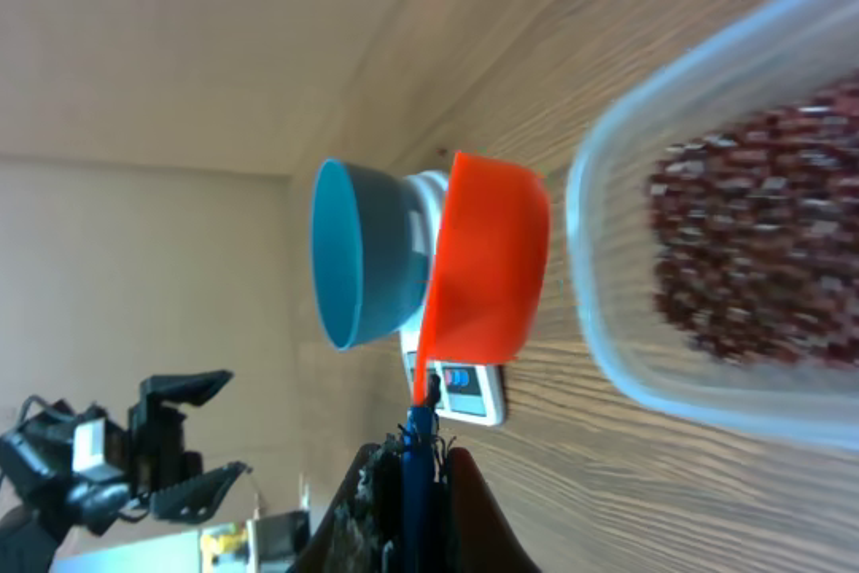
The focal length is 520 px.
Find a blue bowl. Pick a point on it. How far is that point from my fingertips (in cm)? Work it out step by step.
Where the fingertips would meet: pixel (430, 473), depth ≈ 9.5 cm
Blue bowl: pixel (369, 269), depth ≈ 38.3 cm
Ahead = object depth - fingertip depth = 38.3 - 9.5 = 28.8 cm
Right of the fingertips ≈ -4.5 cm
Down from the fingertips ≈ -4.5 cm
Total distance = √(ahead² + right² + down²) = √(28.8² + (-4.5)² + (-4.5)²) = 29.5 cm
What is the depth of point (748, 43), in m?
0.15
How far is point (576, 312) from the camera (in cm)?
32.5
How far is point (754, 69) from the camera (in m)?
0.16
